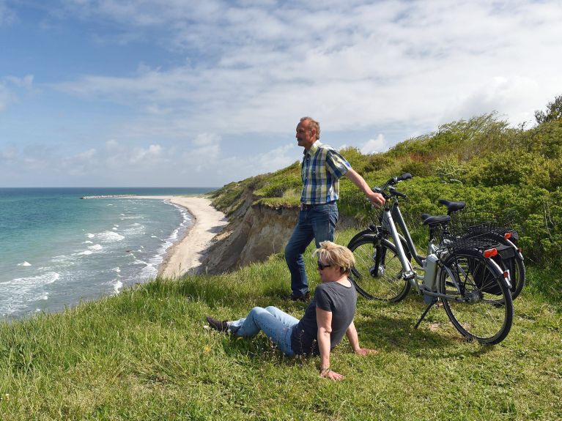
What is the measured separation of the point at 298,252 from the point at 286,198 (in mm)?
12546

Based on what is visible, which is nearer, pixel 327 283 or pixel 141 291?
pixel 327 283

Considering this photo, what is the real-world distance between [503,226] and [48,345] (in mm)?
6262

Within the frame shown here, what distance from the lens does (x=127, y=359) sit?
3.61 meters

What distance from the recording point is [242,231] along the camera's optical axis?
23.1 meters

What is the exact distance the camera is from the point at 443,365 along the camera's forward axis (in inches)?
152

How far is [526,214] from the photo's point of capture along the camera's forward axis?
741 centimetres

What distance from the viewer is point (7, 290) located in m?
21.2

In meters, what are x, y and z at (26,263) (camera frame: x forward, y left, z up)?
(28.30, 20.57, -4.32)

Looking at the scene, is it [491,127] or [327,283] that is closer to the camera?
[327,283]

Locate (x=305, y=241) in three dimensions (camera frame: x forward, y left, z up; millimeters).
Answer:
(5602, -386, -492)

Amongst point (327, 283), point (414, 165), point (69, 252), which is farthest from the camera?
point (69, 252)

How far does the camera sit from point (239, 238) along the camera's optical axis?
23234mm

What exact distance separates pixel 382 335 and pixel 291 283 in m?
1.91

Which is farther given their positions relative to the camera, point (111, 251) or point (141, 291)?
point (111, 251)

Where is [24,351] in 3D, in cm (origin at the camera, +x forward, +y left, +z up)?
(372, 272, -150)

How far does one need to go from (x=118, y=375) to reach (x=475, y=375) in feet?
12.0

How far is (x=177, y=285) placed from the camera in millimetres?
5742

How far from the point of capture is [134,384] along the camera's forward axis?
10.9 feet

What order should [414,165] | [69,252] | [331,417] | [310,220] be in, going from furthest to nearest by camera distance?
[69,252] > [414,165] > [310,220] > [331,417]

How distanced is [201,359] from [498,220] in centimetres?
560

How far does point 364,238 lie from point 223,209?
60597 mm

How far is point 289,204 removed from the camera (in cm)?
1702
